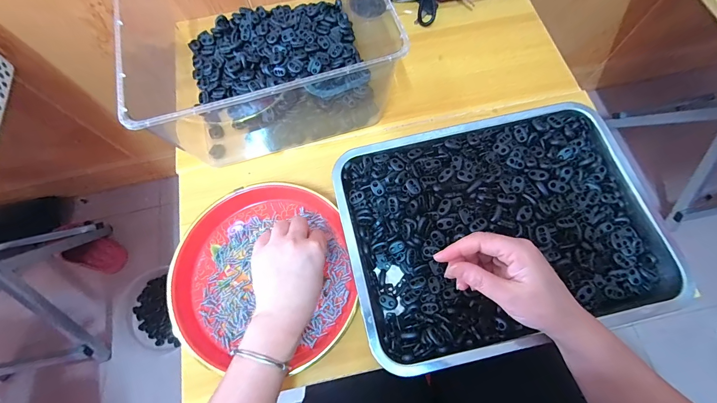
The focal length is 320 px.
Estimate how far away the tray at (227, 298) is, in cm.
38.9
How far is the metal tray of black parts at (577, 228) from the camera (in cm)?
37.6
